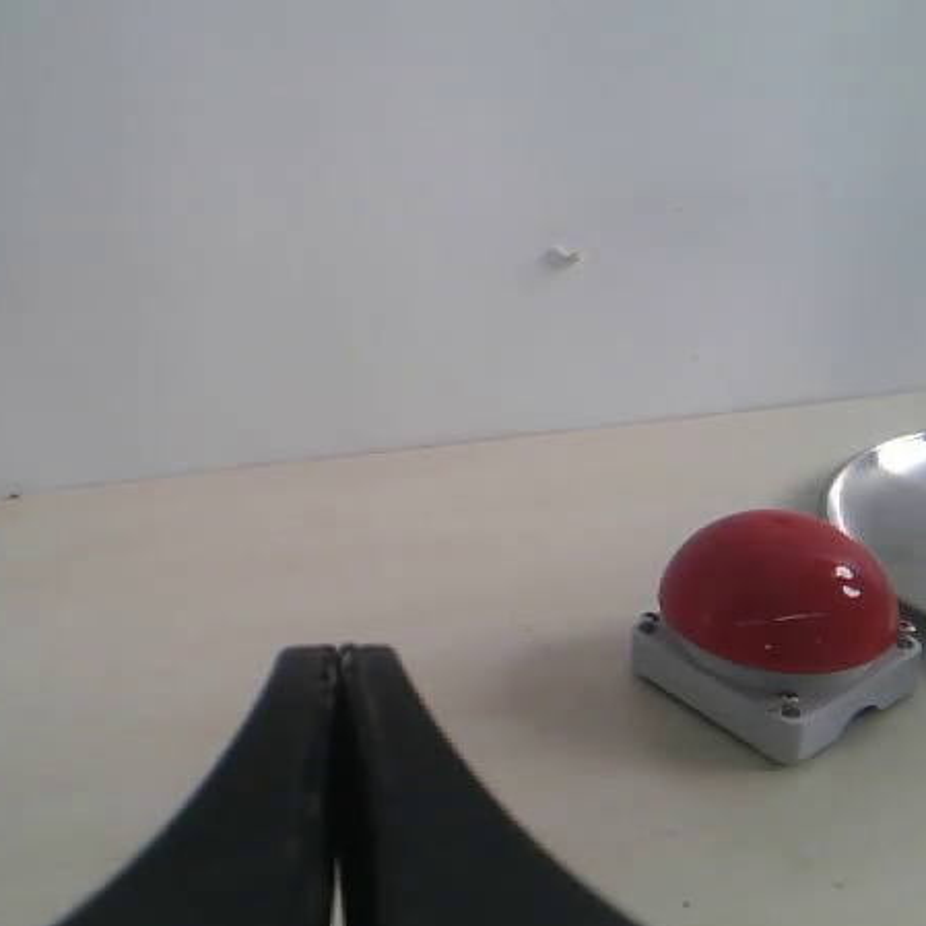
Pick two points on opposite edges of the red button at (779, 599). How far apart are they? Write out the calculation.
Actual size ≈ 6.8 cm
Edge pixels: (771, 670), (791, 512)
Apparent size = √((791 - 771)² + (670 - 512)²) = 159 px
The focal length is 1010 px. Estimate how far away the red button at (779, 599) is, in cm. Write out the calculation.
Depth = focal length · actual size / apparent size = 1010 · 6.8 / 159 = 43.2 cm
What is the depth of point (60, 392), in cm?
68.1
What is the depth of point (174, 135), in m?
0.605
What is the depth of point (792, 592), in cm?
39.9
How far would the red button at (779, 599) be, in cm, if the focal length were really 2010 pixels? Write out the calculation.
Depth = focal length · actual size / apparent size = 2010 · 6.8 / 159 = 86.0 cm
